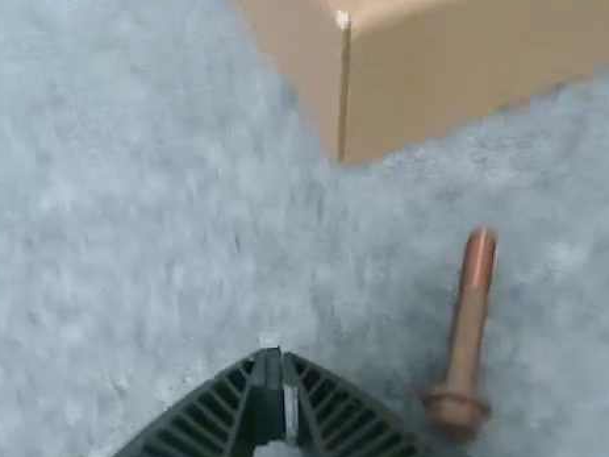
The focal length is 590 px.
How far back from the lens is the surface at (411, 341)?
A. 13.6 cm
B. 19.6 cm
B
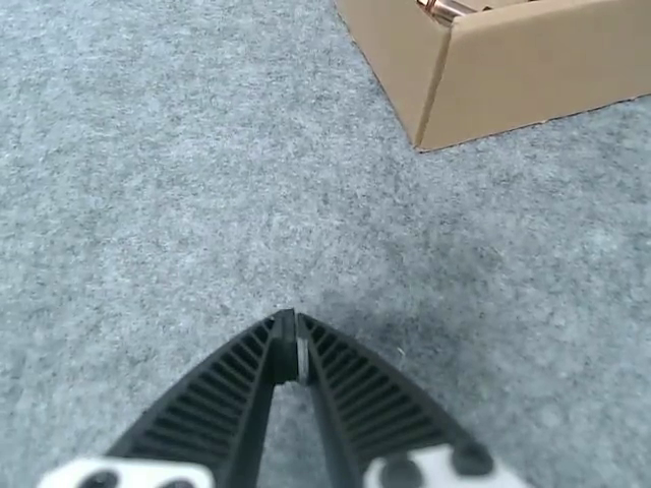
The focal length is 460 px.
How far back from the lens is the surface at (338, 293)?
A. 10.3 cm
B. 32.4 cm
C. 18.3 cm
C
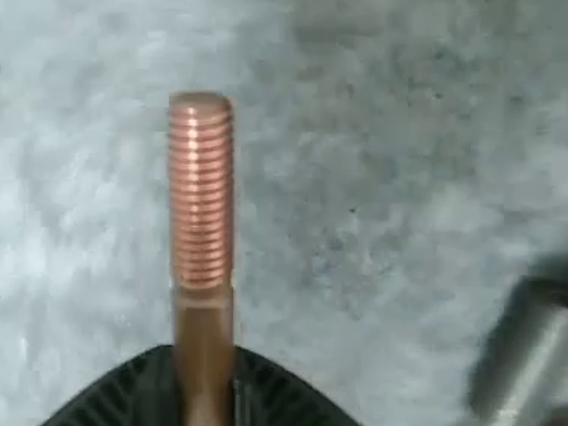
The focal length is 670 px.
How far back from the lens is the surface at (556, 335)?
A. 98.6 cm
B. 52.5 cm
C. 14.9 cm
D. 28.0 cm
C
